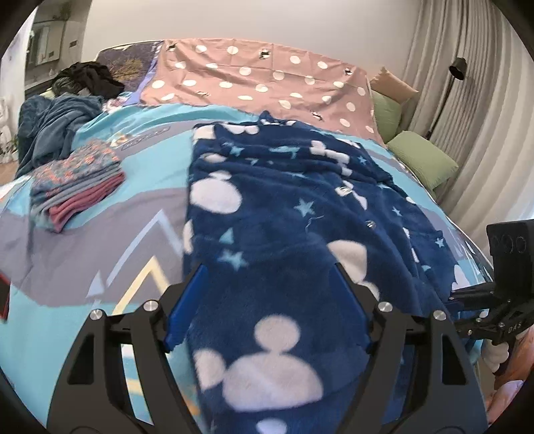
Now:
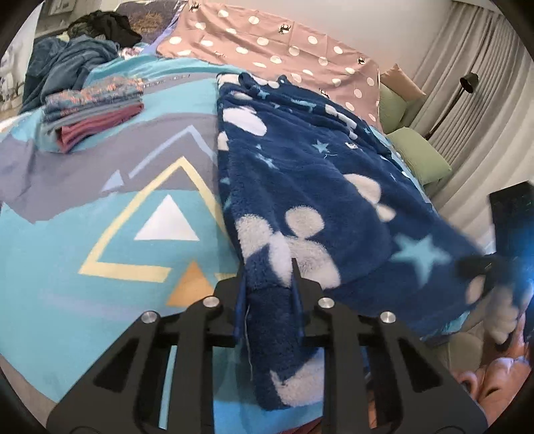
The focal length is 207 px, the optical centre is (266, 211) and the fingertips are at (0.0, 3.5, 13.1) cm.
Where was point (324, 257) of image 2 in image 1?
[303, 370]
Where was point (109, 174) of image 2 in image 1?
[92, 276]
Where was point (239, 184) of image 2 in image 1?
[198, 306]
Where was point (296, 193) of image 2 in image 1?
[267, 295]
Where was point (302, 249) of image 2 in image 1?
[275, 367]
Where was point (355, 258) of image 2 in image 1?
[338, 367]
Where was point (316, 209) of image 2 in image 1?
[290, 314]
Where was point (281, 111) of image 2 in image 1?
[259, 167]
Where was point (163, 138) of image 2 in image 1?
[135, 229]
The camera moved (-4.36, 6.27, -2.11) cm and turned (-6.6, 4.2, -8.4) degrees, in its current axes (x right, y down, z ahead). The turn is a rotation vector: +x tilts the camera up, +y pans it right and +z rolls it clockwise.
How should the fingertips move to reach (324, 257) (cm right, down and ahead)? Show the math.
Match in image 1: (303, 370)
Lens distortion: too large to triangulate
Estimated depth ≈ 13.8 cm
Right of the camera ≈ 4.1 cm
Down from the camera ≈ 3.2 cm
From the fingertips = (right, down, depth) - fingertips = (4.1, 3.2, 13.8) - (0.0, 3.5, 13.1) = (4.1, -0.3, 0.7) cm
If I closed now, would that point be between the fingertips? maybe
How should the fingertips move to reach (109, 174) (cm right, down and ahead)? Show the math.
Match in image 1: (92, 276)
Lens distortion: too large to triangulate
Estimated depth ≈ 17.0 cm
Right of the camera ≈ -16.7 cm
Down from the camera ≈ -3.9 cm
From the fingertips = (right, down, depth) - fingertips = (-16.7, -3.9, 17.0) - (0.0, 3.5, 13.1) = (-16.7, -7.4, 3.9) cm
If I closed now, would that point be between the fingertips? no
